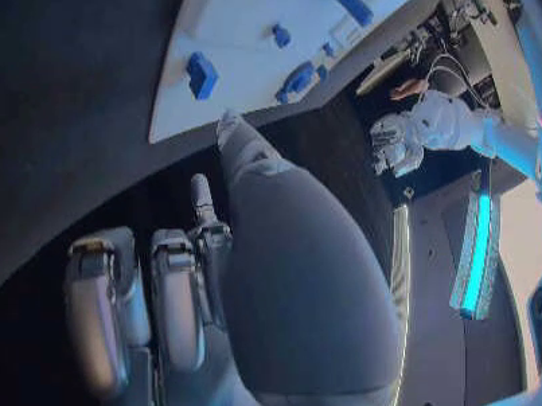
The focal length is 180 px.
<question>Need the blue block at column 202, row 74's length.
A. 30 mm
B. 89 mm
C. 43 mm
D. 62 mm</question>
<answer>A</answer>
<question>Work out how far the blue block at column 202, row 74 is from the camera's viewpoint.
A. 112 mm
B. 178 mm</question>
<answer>A</answer>
